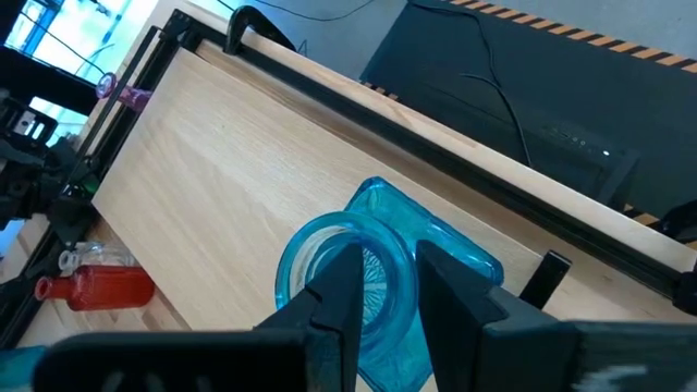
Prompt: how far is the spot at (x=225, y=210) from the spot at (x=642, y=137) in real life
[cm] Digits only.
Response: 116.9

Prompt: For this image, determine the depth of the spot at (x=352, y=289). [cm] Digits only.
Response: 7.3

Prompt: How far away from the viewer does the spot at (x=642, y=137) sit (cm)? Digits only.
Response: 99.4

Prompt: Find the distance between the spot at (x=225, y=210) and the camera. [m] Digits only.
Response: 0.301

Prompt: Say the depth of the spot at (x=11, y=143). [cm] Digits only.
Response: 39.2

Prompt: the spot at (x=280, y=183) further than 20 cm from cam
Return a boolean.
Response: True

